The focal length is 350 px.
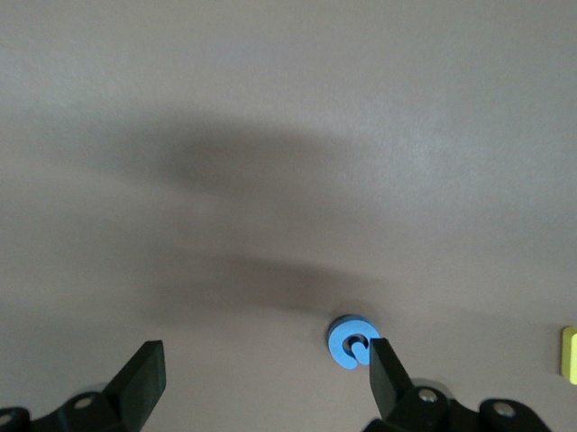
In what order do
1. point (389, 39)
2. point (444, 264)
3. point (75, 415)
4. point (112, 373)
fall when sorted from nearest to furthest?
point (75, 415) → point (389, 39) → point (444, 264) → point (112, 373)

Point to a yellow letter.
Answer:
(568, 355)

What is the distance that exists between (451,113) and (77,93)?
212mm

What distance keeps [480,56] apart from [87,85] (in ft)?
0.71

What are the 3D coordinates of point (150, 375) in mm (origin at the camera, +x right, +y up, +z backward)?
(-54, -61, -133)

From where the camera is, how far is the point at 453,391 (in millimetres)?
219

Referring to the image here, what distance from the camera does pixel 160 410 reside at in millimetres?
235

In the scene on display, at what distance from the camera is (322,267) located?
0.21 m

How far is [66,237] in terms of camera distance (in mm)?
216

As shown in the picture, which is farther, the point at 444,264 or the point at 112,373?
the point at 112,373

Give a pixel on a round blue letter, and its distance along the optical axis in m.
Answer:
[352,342], 0.214 m

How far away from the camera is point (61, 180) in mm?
210

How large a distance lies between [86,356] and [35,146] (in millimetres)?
139

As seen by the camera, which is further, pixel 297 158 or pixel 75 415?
pixel 297 158

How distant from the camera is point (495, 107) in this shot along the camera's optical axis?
187 millimetres

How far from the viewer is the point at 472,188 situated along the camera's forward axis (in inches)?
7.70

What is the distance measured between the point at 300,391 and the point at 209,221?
124 millimetres

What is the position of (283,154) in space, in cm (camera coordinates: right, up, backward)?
(-0.4, 3.6, -19.9)

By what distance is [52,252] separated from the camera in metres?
0.22
